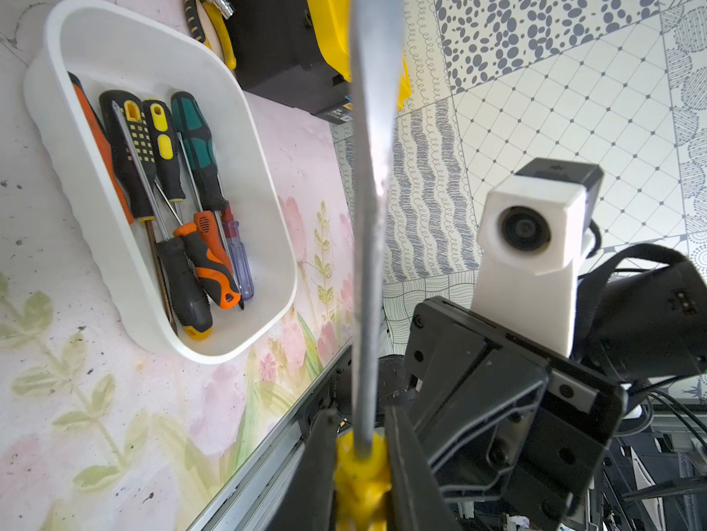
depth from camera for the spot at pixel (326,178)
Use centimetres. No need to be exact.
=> 60 centimetres, roughly.
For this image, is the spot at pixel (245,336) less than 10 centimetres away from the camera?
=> No.
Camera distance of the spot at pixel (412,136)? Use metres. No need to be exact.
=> The spot at pixel (412,136) sits about 0.67 metres away.
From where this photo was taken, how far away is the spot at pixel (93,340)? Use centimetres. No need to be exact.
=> I'd estimate 22 centimetres.
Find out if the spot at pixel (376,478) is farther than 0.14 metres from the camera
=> No.
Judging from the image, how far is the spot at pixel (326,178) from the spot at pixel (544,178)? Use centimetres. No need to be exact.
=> Approximately 51 centimetres.
